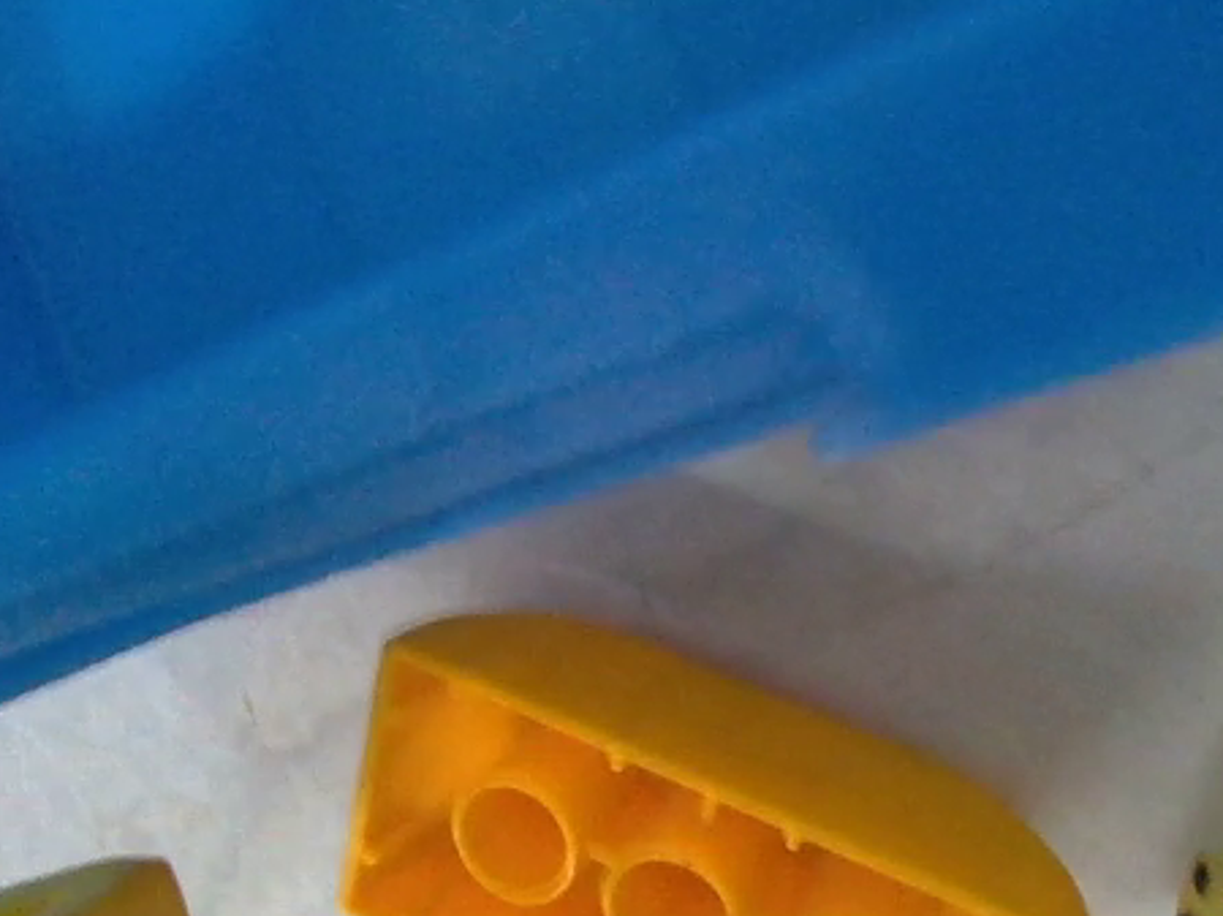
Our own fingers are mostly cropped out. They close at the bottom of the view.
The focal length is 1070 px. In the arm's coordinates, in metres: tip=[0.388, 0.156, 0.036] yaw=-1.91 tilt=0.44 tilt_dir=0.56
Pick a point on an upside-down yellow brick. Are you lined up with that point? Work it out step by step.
Upside-down yellow brick: at (718, 887)
Spot straight below the gripper: (687, 902)
Error right in the picture ≈ 0.003 m
Error up in the picture ≈ 0.003 m
Picture right, in the arm's axes = (cos(yaw), sin(yaw)) = (cos(-1.91), sin(-1.91)) = (-0.333, -0.943)
Picture up, in the arm's axes = (-sin(yaw), cos(yaw)) = (0.943, -0.333)
Move = error right * picture right + error up * picture up = 0.003 * (-0.333, -0.943) + 0.003 * (0.943, -0.333) = (0.002, -0.004) m
Goal = tip + move = (0.388, 0.156) + (0.002, -0.004) = (0.390, 0.152) m
Distance to move = sqrt(0.002^2 + (-0.004)^2) = 0.004 m
Lined up (within 0.02 m)? 0.004 < 0.02, so yes
